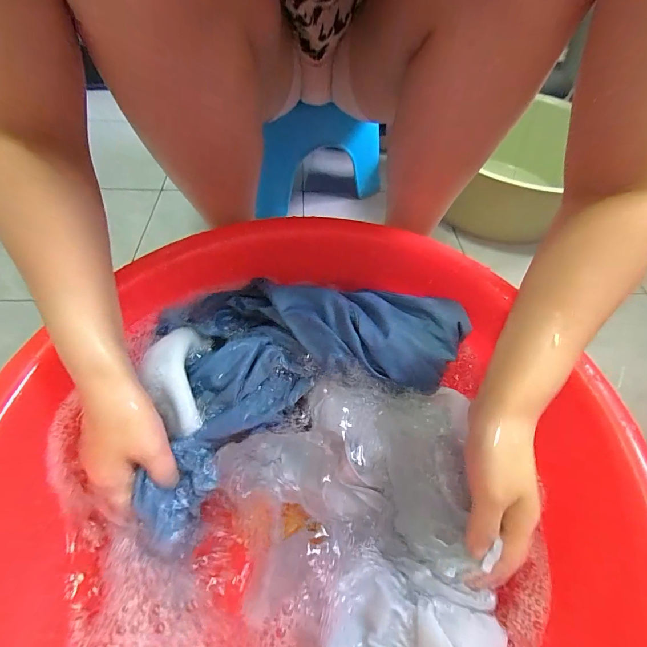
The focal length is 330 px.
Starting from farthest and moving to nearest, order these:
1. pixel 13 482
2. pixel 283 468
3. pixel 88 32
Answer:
1. pixel 283 468
2. pixel 13 482
3. pixel 88 32

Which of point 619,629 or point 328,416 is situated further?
point 328,416

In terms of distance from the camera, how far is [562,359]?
25.3 cm

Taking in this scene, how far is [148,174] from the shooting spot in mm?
693

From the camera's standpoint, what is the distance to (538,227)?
0.547 m

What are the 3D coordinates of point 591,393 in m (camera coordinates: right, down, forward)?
(0.232, 0.061, 0.286)

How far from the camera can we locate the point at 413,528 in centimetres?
29.0

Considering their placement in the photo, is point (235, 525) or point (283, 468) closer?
point (235, 525)

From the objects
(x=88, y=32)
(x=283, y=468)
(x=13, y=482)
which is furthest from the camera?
(x=283, y=468)

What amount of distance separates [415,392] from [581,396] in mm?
142

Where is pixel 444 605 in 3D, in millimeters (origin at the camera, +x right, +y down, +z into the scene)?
(93, 218, 255)

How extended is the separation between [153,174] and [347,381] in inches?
25.58

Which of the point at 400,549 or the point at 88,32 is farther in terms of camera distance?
the point at 400,549

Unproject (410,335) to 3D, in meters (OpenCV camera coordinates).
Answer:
(0.090, 0.013, 0.341)

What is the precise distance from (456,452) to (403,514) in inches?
3.03

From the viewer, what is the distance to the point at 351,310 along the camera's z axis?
35.4 centimetres

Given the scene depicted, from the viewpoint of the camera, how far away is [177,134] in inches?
10.88

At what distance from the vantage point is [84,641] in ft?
0.806

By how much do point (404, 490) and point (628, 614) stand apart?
0.521ft

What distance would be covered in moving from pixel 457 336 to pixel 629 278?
139mm

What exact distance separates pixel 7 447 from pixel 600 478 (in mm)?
464

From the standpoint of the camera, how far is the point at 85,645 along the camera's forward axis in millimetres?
244

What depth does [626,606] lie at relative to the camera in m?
0.217
